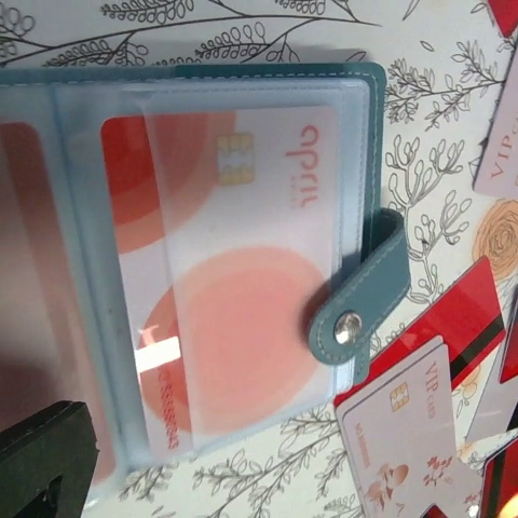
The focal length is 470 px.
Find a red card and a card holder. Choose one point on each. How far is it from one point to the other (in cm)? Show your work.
Red card: pixel (462, 317), depth ≈ 19.3 cm
Card holder: pixel (215, 281), depth ≈ 11.0 cm
Gap across the image ≈ 8.8 cm
Depth gap = 19.3 - 11.0 = 8.3 cm
Straight-line distance = √(gap across the image² + depth gap²) = √(8.8² + 8.3²) = 12.1 cm
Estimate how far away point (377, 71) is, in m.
0.126
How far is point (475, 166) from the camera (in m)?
0.166
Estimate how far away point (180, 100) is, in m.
0.092
